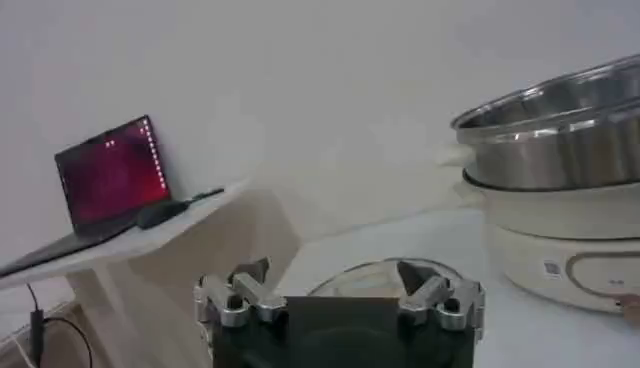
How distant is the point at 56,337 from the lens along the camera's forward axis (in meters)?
1.051

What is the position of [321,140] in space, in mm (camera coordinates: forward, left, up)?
(787, -9, 105)

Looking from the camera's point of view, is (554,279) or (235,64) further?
(235,64)

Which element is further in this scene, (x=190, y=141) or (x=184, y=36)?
(x=190, y=141)

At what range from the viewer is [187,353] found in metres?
1.111

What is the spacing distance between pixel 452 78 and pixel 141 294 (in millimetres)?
1114

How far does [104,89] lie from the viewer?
0.901m

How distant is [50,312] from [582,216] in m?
1.388

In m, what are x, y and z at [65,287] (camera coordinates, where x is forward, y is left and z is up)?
(1.078, 0.831, -0.339)

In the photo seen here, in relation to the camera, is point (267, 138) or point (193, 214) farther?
point (267, 138)

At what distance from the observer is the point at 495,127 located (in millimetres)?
331

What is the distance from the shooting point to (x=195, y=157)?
0.886m

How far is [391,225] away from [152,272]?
772 millimetres

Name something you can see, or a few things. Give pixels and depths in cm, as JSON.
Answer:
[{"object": "cover", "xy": [384, 280], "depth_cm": 55.3}]

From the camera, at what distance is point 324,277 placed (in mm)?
646

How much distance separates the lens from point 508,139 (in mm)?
324

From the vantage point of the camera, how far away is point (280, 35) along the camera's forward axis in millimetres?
743

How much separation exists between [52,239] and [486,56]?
1.396 m
